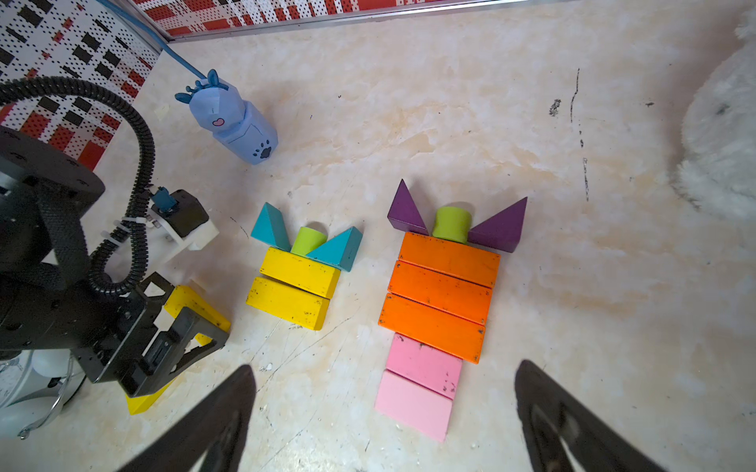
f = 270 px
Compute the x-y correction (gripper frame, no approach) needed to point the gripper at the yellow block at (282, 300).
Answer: Go 10.4 centimetres left and 9.5 centimetres down.
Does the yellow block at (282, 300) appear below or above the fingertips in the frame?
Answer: In the frame, the yellow block at (282, 300) is above the fingertips.
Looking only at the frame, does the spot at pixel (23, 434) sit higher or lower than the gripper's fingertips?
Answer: The spot at pixel (23, 434) is lower in the frame.
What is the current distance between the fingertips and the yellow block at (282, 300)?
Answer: It's 20.9 centimetres.
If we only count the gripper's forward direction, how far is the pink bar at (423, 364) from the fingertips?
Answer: Looks like 9.0 centimetres.
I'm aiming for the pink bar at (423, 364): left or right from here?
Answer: Right, that's it.
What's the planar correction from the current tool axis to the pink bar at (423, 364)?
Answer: Move 3.5 centimetres right and 10.3 centimetres down.
